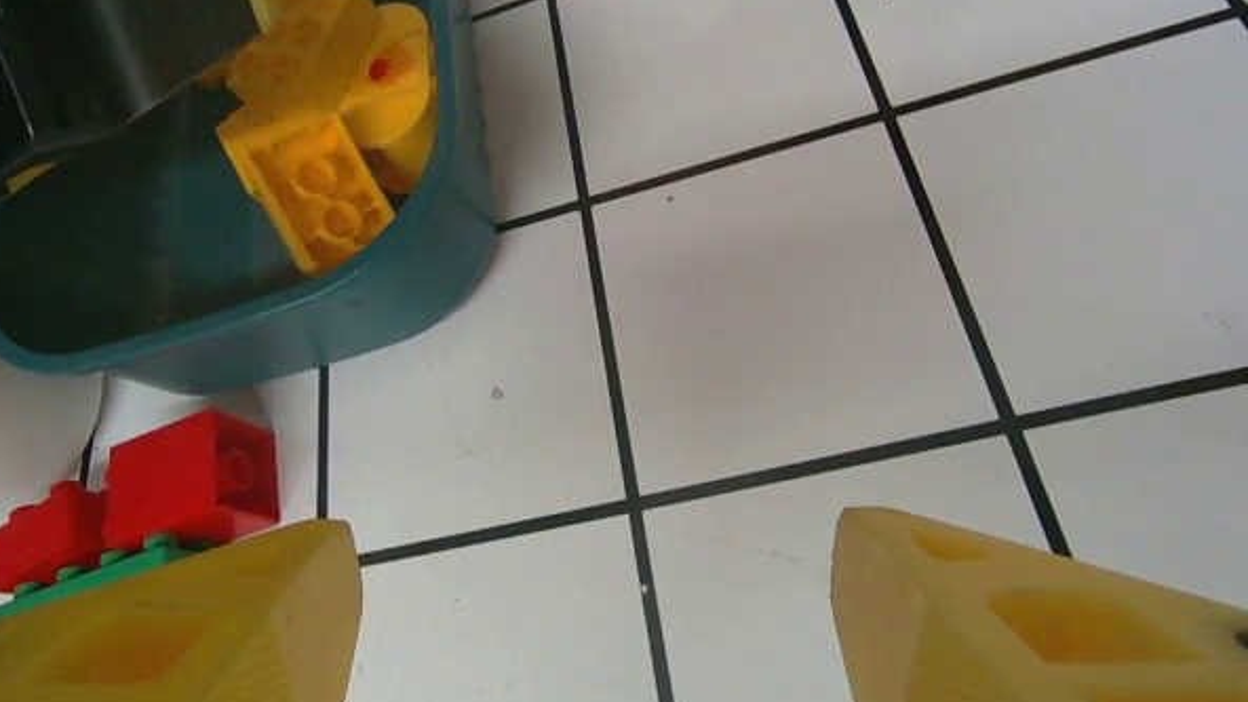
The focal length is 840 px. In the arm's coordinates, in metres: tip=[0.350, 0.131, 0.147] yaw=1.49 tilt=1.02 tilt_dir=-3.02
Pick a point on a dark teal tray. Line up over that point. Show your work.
Dark teal tray: at (135, 264)
Going straight down, the gripper lands at: (769, 652)
Error right in the picture: about -0.213 m
Error up in the picture: about 0.138 m
Picture right, in the arm's axes = (cos(yaw), sin(yaw)) = (cos(1.49), sin(1.49)) = (0.081, 0.997)
Picture up, in the arm's axes = (-sin(yaw), cos(yaw)) = (-0.997, 0.081)
Move = error right * picture right + error up * picture up = -0.213 * (0.081, 0.997) + 0.138 * (-0.997, 0.081) = (-0.155, -0.201) m
New position = tip + move = (0.350, 0.131) + (-0.155, -0.201) = (0.195, -0.070) m
Distance to move = sqrt((-0.155)^2 + (-0.201)^2) = 0.254 m
Lined up before moving (within 0.02 m)? 0.254 >= 0.02, so no
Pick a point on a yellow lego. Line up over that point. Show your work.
Yellow lego: at (300, 161)
Going straight down, the gripper lands at: (769, 652)
Error right in the picture: about -0.130 m
Error up in the picture: about 0.152 m
Picture right, in the arm's axes = (cos(yaw), sin(yaw)) = (cos(1.49), sin(1.49)) = (0.081, 0.997)
Picture up, in the arm's axes = (-sin(yaw), cos(yaw)) = (-0.997, 0.081)
Move = error right * picture right + error up * picture up = -0.130 * (0.081, 0.997) + 0.152 * (-0.997, 0.081) = (-0.162, -0.117) m
New position = tip + move = (0.350, 0.131) + (-0.162, -0.117) = (0.188, 0.014) m
Distance to move = sqrt((-0.162)^2 + (-0.117)^2) = 0.200 m
Lined up before moving (within 0.02 m)? 0.200 >= 0.02, so no
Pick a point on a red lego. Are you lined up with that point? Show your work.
Red lego: at (197, 477)
Going straight down, the gripper lands at: (769, 652)
Error right in the picture: about -0.156 m
Error up in the picture: about 0.051 m
Picture right, in the arm's axes = (cos(yaw), sin(yaw)) = (cos(1.49), sin(1.49)) = (0.081, 0.997)
Picture up, in the arm's axes = (-sin(yaw), cos(yaw)) = (-0.997, 0.081)
Move = error right * picture right + error up * picture up = -0.156 * (0.081, 0.997) + 0.051 * (-0.997, 0.081) = (-0.063, -0.151) m
New position = tip + move = (0.350, 0.131) + (-0.063, -0.151) = (0.287, -0.020) m
Distance to move = sqrt((-0.063)^2 + (-0.151)^2) = 0.164 m
Lined up (within 0.02 m)? 0.164 >= 0.02, so no
